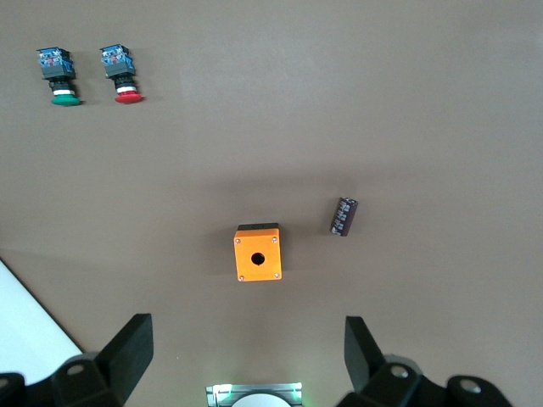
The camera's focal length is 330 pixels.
> Quick one, camera's view: which side of the small black block at (x=344, y=218) is farther from the gripper, right or left? Return JSON.
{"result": "right"}
> Should a hand pushing the small black block at (x=344, y=218) toward the gripper rest on its right side, camera's view? Return JSON.
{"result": "yes"}
